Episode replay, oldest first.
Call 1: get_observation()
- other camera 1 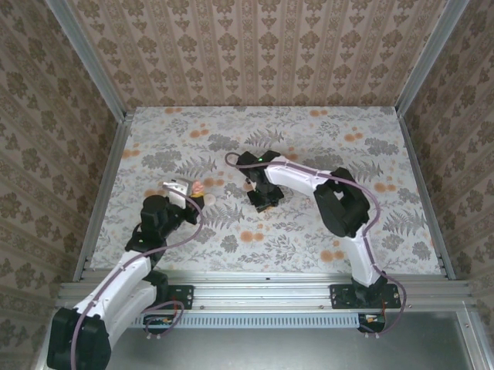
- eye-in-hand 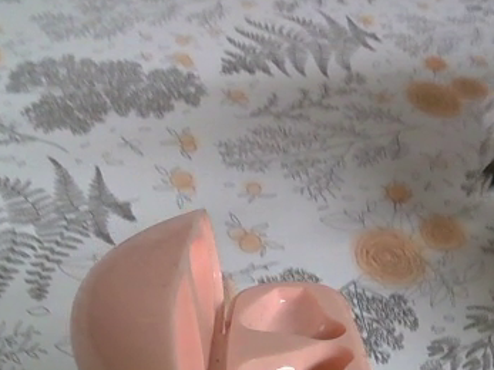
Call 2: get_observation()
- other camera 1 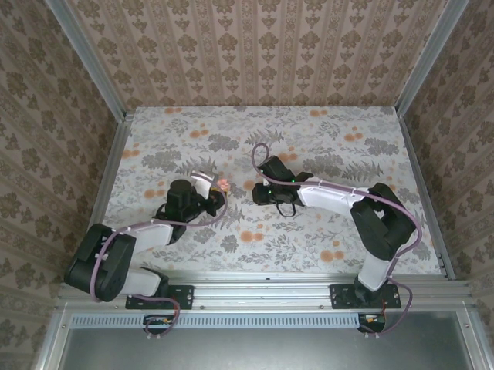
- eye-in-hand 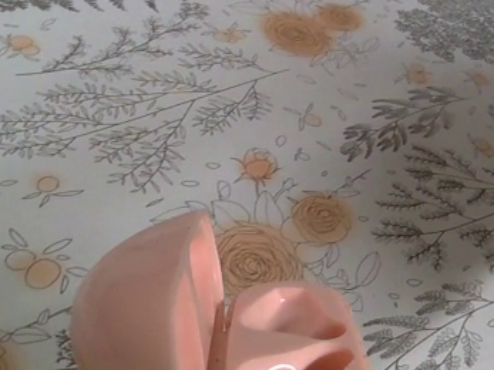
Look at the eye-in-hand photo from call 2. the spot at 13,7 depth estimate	30.2 centimeters
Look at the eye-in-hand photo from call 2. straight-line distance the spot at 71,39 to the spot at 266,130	11.2 centimeters
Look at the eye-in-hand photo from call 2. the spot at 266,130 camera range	27.6 centimeters
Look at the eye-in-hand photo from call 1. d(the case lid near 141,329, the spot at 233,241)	23.9 centimeters
